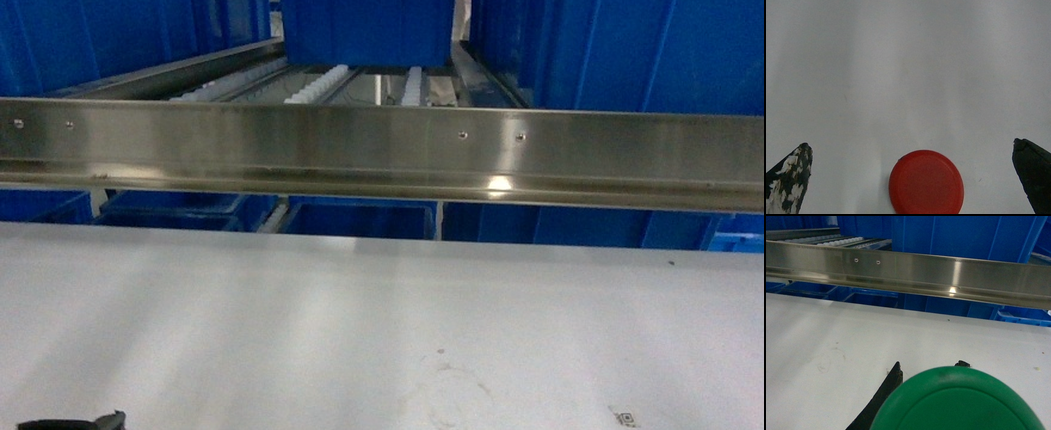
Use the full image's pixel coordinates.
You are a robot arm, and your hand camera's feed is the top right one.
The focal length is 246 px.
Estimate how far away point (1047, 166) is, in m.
0.082
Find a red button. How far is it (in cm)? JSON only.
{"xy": [926, 189], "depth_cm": 12.7}
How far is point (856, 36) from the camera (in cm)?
26.8
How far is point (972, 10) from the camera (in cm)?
28.8
